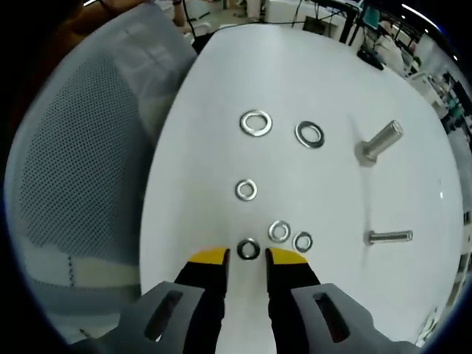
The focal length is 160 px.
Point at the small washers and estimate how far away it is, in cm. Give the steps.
Location: (280, 231)
Endpoints: (279, 220), (279, 243)
Size in the image = 243 - 220 = 23 px
Actual size ≈ 2.0 cm
Depth = focal length × actual size / size in the image = 160 × 2.0 / 23 = 13.9 cm
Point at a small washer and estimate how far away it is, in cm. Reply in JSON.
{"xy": [249, 248], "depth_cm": 12.5}
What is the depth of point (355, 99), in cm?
18.1
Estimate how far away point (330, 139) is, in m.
0.156
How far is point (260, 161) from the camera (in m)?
0.149
